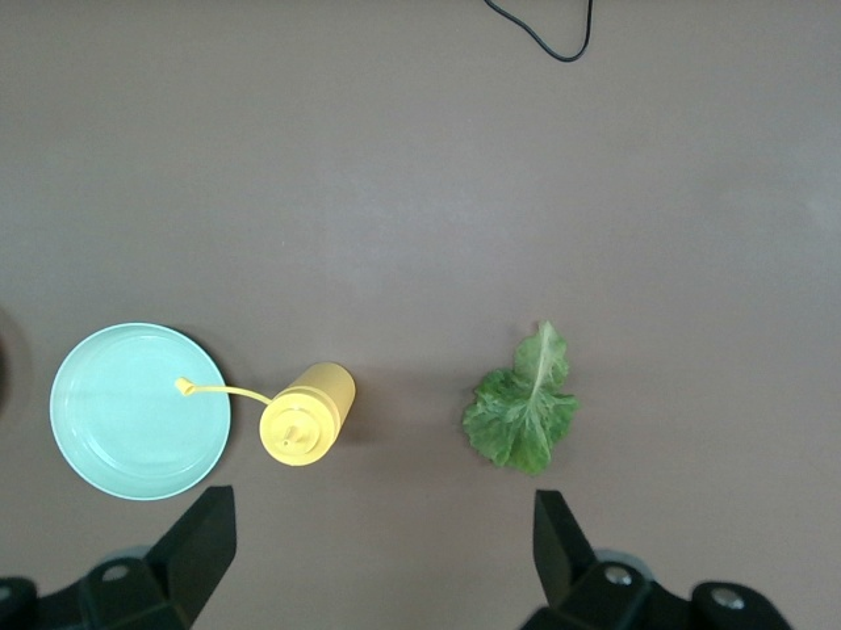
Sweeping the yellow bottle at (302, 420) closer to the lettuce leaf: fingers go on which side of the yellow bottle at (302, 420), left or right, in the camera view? left
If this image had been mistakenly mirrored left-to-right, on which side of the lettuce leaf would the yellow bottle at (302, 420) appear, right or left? right
